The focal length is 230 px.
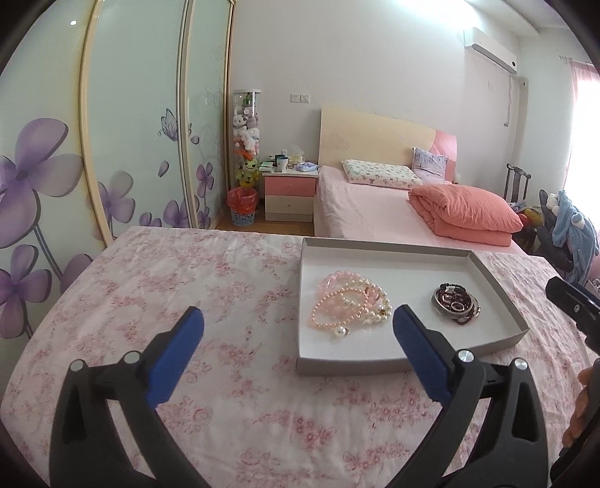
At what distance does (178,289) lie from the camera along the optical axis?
287 millimetres

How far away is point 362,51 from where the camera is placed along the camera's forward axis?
1.541 m

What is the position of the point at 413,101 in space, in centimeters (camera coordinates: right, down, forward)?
(114.7, -143.6, 176.2)

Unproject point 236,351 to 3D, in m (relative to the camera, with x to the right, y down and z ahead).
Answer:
(-0.066, 0.112, 0.218)

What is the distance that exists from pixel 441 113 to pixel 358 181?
4.472ft

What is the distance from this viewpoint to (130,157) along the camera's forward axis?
0.785 meters

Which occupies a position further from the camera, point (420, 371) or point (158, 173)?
point (158, 173)

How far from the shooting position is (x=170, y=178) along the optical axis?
3.863 ft

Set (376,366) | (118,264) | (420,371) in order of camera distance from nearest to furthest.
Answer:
(420,371) < (376,366) < (118,264)

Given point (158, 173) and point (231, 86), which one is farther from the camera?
point (231, 86)

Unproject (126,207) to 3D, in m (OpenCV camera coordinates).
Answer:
(-0.776, -0.168, 0.815)

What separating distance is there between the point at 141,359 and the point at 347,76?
235.2 centimetres

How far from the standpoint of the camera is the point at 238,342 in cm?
22.8

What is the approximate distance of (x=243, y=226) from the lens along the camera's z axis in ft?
6.502

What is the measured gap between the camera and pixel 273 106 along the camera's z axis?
6.133 ft

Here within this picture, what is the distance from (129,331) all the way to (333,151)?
6.944 ft

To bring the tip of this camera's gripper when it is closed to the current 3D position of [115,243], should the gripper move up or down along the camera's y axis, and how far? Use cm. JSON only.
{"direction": "up", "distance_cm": 3.7}

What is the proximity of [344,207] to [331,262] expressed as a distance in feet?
3.435

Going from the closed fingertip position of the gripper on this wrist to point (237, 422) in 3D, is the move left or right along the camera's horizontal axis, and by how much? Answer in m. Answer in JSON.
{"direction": "left", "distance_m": 0.054}

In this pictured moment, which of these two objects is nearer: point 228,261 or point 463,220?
point 228,261

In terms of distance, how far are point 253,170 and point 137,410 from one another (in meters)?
2.072

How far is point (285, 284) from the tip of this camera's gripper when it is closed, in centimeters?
18.7

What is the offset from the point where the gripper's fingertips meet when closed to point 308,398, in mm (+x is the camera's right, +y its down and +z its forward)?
(9, 107, 49)

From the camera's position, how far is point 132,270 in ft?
1.016

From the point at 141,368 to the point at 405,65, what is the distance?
2602mm

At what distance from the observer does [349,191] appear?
5.203 feet

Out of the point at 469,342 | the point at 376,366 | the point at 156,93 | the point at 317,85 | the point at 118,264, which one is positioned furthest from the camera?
the point at 317,85
